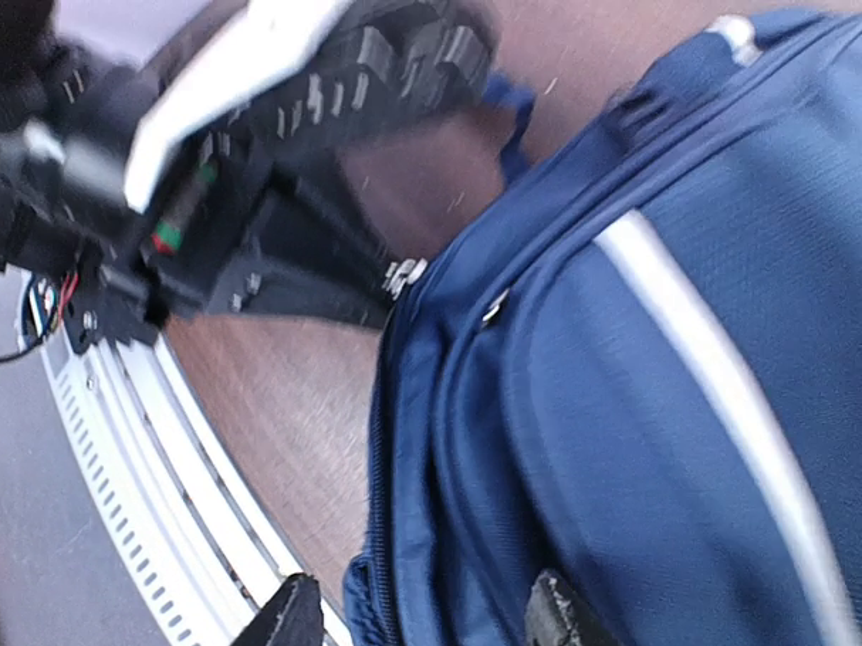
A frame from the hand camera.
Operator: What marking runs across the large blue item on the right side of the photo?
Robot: A white stripe
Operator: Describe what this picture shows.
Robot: A black robotic gripper or arm reaches toward the zipped edge of a dark blue bag lying on a brown wooden surface, with a pale slotted metal strip at the lower left.
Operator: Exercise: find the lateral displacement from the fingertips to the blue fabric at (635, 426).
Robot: That's 0.054 m right.
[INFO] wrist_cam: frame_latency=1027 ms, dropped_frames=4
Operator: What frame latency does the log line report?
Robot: The log line reports a frame latency of 1027 ms.
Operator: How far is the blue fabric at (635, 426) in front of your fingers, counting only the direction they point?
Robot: Roughly 0.030 m.
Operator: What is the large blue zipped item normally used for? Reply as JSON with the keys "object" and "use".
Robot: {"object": "bag", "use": "carrying and storing belongings"}
